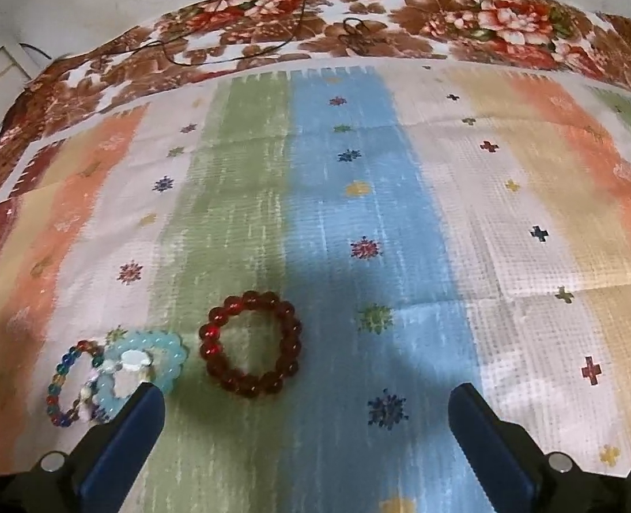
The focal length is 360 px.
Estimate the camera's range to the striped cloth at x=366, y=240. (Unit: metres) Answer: 0.262 m
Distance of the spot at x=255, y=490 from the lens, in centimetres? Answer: 16.0 cm
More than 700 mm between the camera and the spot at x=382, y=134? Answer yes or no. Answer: no
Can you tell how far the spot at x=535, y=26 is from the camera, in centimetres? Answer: 52.8 cm
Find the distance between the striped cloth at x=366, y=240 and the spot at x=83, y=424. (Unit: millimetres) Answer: 248 mm
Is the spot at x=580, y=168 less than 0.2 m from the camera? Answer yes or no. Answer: no
